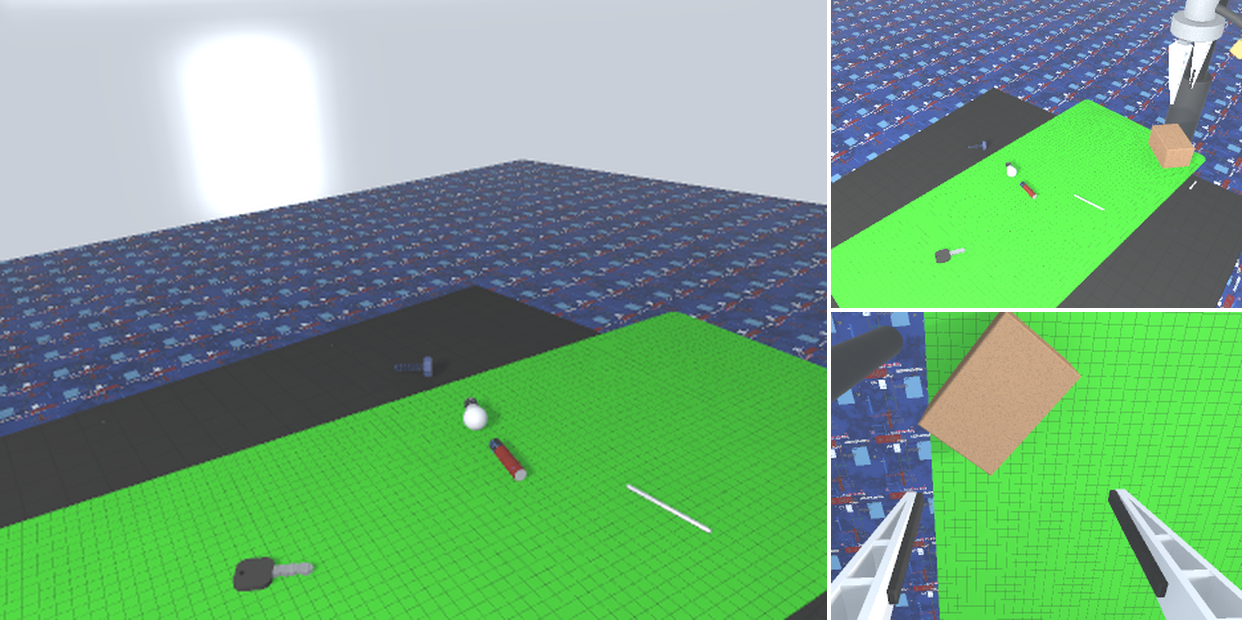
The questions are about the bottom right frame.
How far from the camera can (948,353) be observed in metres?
0.242

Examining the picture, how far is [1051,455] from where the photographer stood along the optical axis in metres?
0.286

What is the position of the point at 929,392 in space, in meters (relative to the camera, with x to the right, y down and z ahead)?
(-0.077, -0.053, 0.253)

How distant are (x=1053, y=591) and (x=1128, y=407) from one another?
185 millimetres

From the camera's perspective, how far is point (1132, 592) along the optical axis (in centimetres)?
36.1

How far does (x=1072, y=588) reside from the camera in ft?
1.157

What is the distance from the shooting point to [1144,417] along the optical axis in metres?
0.279

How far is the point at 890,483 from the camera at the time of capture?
125.8cm

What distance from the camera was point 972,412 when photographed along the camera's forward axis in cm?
21.3

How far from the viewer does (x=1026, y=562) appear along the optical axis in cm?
33.3

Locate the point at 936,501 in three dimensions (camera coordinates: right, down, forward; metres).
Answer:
(-0.082, 0.028, 0.296)

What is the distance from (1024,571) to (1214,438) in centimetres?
19.4

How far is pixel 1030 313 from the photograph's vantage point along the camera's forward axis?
236mm

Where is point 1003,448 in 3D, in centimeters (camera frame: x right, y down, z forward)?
(-2.0, -1.1, 22.6)
